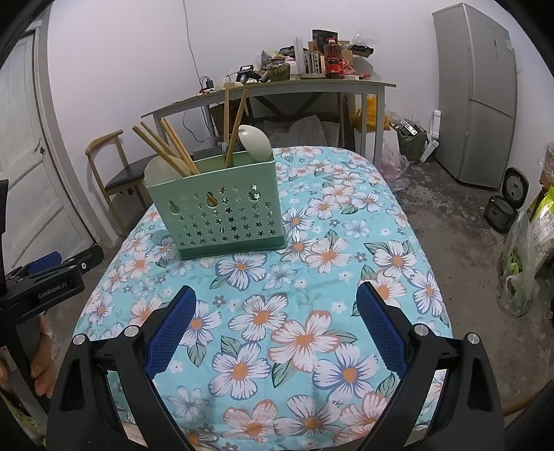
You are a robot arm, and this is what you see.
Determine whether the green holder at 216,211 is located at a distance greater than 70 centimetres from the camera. no
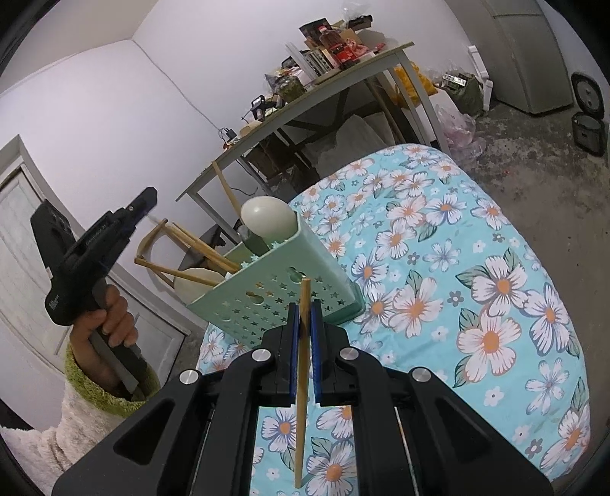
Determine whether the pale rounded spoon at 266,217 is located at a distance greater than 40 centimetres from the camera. no
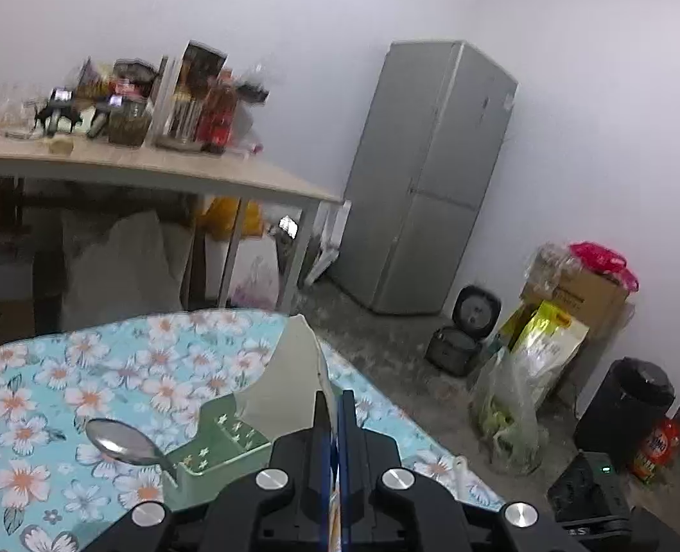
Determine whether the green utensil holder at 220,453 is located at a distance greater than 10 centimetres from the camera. yes
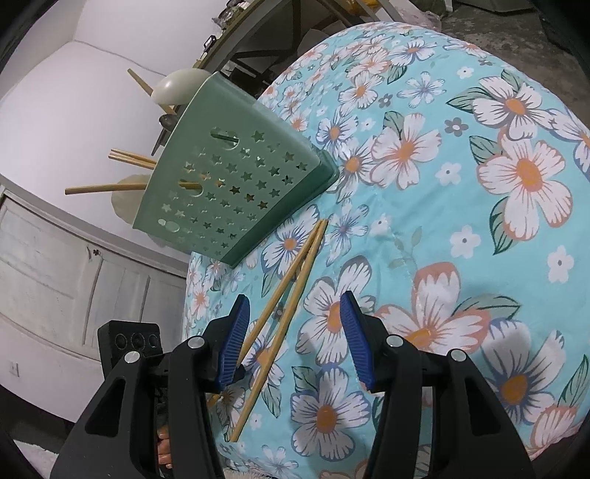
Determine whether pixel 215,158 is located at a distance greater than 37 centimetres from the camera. no
